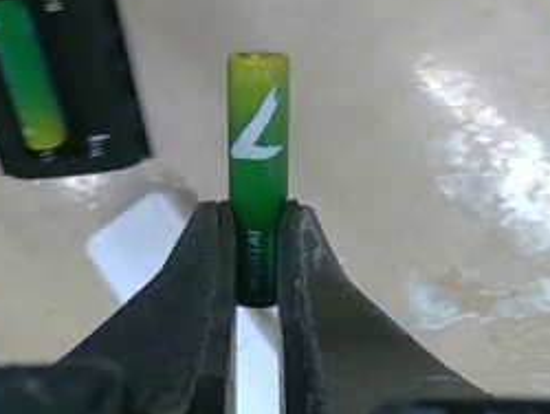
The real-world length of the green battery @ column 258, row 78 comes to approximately 1.6 in.
